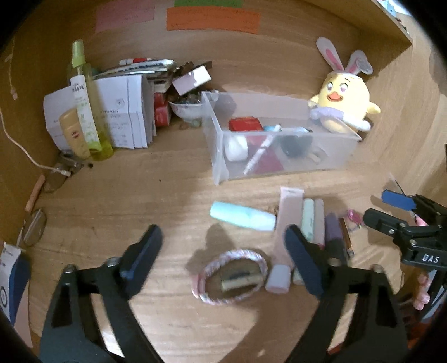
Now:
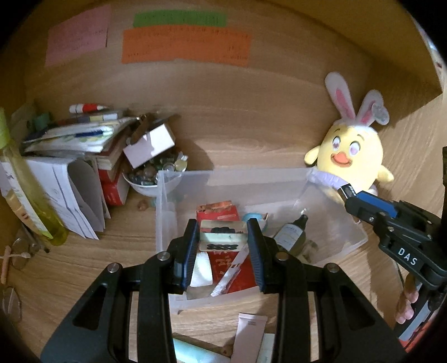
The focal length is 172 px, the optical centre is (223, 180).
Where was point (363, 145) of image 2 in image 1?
[350, 85]
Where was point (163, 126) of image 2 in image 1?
[203, 66]
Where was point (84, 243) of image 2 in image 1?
[131, 152]
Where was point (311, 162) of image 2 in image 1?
[312, 106]
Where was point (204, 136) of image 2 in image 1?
[229, 82]
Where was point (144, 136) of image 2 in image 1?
[189, 72]
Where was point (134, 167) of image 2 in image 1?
[180, 94]
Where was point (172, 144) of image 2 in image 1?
[210, 78]
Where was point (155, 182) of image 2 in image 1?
[199, 102]
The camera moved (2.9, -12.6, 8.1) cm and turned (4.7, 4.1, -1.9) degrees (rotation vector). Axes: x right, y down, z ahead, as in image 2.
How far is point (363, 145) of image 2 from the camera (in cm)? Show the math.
In image 1: (350, 85)
Lens distortion: too large to triangulate
Estimated depth: about 23.7 cm
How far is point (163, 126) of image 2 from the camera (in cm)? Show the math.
In image 1: (203, 66)
Lens distortion: too large to triangulate
Estimated depth: about 21.6 cm
